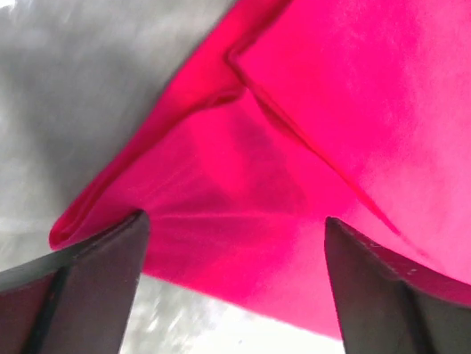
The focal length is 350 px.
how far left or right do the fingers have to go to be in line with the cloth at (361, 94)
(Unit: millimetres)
55 millimetres right
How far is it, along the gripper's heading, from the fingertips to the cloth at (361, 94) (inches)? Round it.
2 inches
